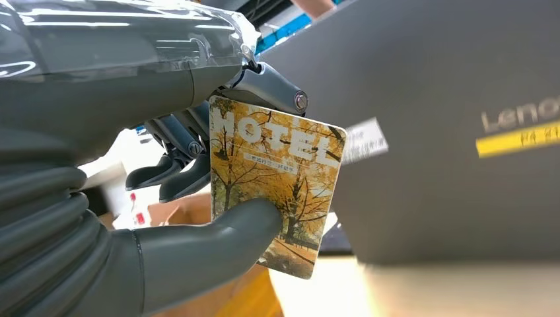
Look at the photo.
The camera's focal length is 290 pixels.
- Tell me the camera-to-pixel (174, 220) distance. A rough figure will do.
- From the lens, pixel (174, 220) is about 313 millimetres away.
